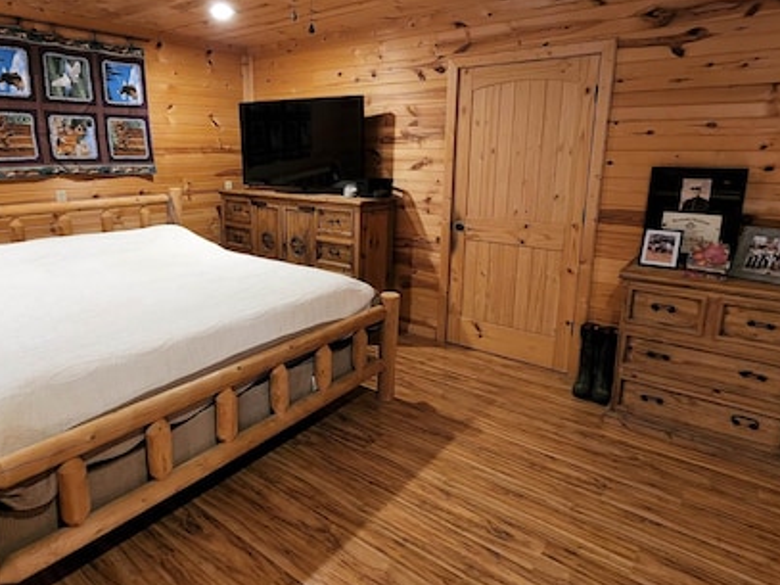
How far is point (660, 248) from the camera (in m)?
2.879
